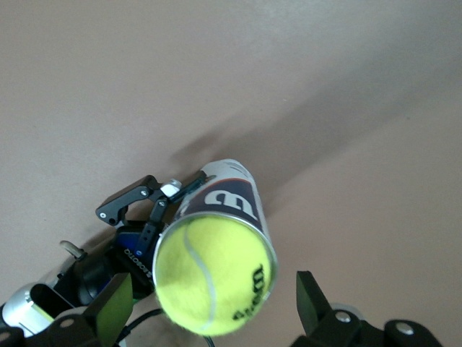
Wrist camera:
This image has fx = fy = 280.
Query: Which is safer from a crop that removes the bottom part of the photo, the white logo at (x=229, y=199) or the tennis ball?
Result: the white logo
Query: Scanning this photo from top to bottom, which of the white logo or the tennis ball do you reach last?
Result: the tennis ball
